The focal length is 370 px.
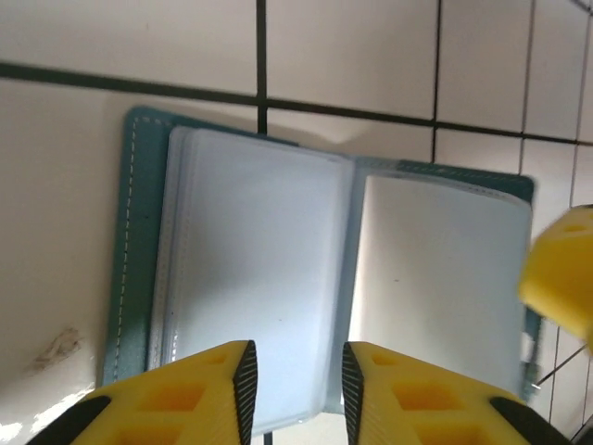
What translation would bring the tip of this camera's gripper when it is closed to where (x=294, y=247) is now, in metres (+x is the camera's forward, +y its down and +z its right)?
(0.031, -0.026, -0.002)

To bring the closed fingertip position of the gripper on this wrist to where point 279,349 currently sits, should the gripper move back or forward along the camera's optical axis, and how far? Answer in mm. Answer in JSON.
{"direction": "forward", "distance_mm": 32}

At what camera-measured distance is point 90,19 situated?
0.092 m

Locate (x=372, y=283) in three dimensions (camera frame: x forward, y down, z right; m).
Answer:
(0.140, 0.022, 0.029)

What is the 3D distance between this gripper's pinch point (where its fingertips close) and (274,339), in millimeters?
32

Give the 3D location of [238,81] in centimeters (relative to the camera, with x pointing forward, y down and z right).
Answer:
(11.8, -4.6, -1.8)

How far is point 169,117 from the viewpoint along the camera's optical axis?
105 millimetres

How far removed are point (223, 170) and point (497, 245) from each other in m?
0.104

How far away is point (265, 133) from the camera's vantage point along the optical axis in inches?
4.96

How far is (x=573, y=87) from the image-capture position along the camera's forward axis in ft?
0.920

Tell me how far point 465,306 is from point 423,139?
0.270 ft

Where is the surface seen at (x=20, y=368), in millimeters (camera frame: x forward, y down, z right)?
(92, 36, -69)

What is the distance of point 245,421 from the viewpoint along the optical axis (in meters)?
0.080

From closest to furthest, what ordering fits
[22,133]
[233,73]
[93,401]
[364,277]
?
1. [93,401]
2. [22,133]
3. [233,73]
4. [364,277]

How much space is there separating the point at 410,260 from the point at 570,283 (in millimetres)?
59

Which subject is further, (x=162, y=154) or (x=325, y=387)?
(x=325, y=387)

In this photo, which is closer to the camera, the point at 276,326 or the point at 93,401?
the point at 93,401

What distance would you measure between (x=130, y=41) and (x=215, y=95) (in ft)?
0.088

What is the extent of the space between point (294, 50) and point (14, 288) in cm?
11.1

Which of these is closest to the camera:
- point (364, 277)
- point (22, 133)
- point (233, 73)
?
point (22, 133)

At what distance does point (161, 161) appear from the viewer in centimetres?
10.1

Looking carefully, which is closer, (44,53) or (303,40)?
(44,53)

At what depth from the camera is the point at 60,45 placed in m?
0.089

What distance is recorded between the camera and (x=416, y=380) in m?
0.071

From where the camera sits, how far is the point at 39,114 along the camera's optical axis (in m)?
0.088

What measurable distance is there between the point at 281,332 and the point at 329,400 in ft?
0.137

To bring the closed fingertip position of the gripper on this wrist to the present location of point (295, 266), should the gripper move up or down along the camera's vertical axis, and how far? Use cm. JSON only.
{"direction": "up", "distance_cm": 2.0}
